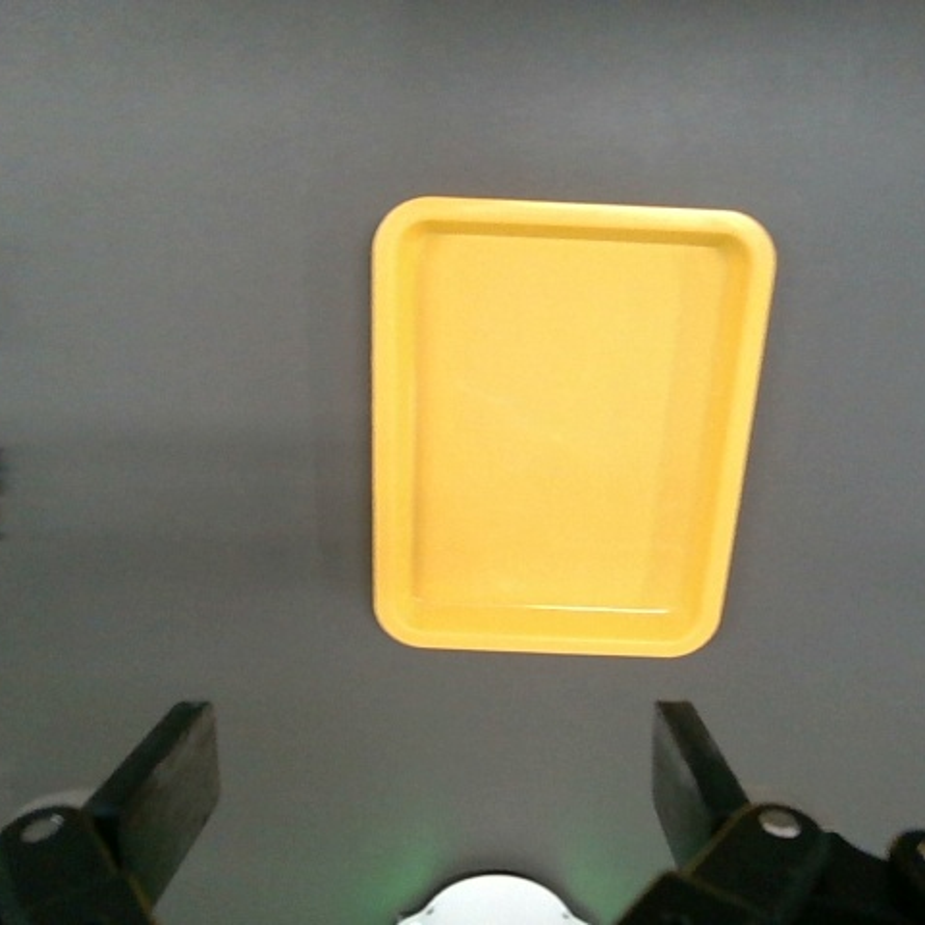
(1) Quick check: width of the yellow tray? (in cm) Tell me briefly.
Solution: That'd be about 26.6 centimetres.
